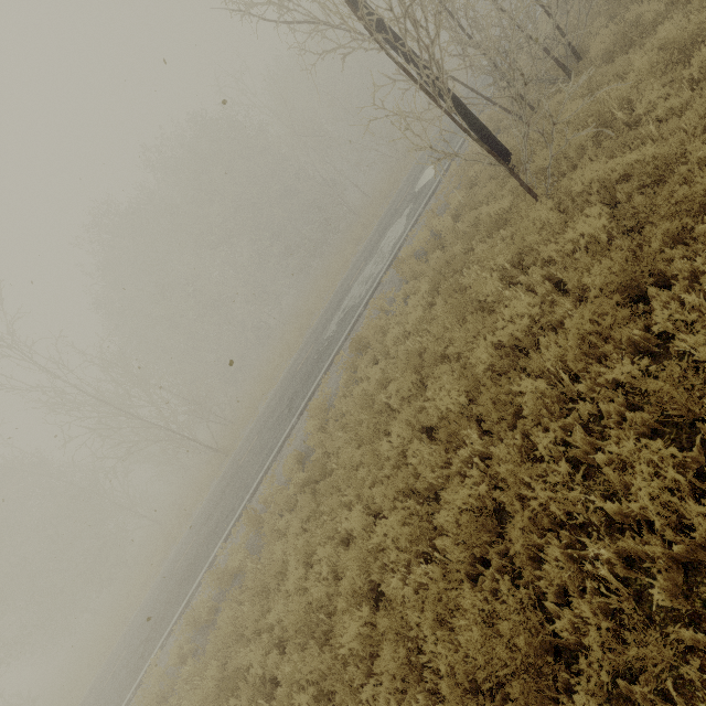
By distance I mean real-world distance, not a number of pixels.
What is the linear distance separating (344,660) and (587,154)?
9.20 meters

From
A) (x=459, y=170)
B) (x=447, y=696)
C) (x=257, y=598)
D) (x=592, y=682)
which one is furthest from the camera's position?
(x=459, y=170)

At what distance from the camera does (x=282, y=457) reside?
12.4 m

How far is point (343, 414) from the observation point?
1012 cm

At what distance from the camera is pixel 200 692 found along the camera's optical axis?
681 centimetres

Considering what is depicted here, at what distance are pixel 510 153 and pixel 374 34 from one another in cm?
466

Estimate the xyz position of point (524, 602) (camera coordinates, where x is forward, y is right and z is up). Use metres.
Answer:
(3.58, 1.74, -2.53)

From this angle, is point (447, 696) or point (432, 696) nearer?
point (447, 696)

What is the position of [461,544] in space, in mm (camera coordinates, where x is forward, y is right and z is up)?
(4152, 1278, -2251)

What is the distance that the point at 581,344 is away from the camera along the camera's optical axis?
13.9ft

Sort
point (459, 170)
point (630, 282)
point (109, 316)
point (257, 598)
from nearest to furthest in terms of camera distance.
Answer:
point (630, 282) < point (257, 598) < point (459, 170) < point (109, 316)

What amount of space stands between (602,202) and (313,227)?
2977cm

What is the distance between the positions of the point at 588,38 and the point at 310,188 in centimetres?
2561

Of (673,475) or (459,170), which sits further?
(459,170)

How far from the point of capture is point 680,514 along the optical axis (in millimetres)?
2975

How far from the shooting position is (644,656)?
2.74 metres

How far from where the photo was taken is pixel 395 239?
603 inches

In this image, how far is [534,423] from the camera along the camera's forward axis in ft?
14.7

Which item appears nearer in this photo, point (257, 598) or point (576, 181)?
point (576, 181)

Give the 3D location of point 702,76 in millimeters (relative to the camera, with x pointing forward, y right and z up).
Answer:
(5203, 5146, 4073)

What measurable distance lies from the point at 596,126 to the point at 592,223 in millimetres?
3346

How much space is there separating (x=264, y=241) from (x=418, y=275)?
73.4ft

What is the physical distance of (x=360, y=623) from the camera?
4598 mm
